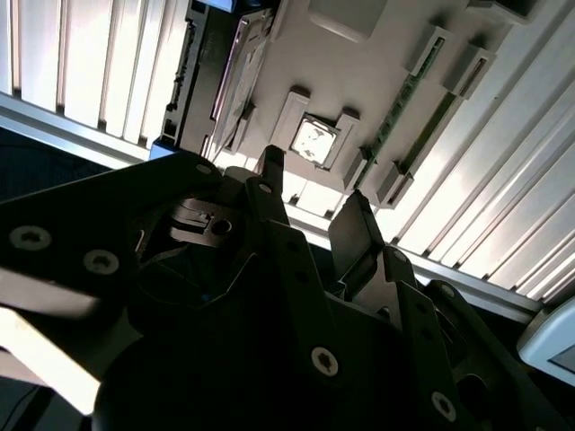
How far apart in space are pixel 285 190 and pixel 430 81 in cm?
16.5

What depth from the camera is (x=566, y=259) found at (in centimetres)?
38.3

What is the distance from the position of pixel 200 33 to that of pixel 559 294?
1.547 ft

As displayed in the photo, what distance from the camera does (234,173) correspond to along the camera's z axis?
0.417ft

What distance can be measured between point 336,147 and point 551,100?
18.5 cm

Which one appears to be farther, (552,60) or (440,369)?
(552,60)

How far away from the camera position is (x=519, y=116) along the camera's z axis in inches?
12.08

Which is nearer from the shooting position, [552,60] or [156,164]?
[156,164]

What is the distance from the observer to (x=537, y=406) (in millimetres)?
85

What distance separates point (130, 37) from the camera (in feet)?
0.963

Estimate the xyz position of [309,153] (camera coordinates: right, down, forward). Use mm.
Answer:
(21, -55, 320)

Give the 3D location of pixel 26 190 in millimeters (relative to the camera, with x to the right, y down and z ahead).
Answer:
(-1001, -88, 1353)

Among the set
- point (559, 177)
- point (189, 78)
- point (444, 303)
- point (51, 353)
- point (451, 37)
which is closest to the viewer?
point (51, 353)

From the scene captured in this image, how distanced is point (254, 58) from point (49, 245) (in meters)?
0.198

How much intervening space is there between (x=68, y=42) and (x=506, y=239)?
18.08 inches

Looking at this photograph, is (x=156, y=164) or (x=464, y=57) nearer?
(x=156, y=164)

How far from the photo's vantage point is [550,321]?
39.3 centimetres

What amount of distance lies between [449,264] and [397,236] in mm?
72

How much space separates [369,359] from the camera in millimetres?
79

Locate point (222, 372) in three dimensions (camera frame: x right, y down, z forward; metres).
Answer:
(-0.011, 0.028, 0.063)

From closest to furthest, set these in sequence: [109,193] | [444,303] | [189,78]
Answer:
[109,193] → [444,303] → [189,78]

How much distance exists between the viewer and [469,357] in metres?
0.097

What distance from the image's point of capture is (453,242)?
0.383 m
